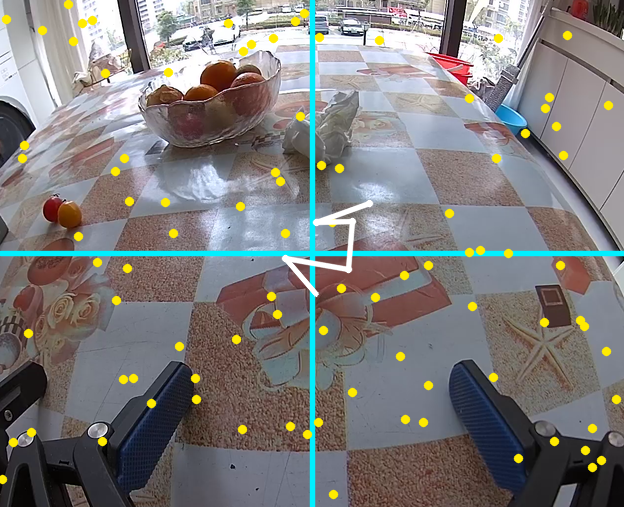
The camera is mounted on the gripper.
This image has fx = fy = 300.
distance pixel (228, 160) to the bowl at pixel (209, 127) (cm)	3.0
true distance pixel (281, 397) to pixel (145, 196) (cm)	16.2
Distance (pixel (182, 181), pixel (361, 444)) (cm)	19.0
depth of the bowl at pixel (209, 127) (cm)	19.8
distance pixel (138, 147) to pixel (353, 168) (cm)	19.9
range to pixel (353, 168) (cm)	19.2
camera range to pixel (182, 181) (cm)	19.4
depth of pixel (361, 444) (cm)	9.2
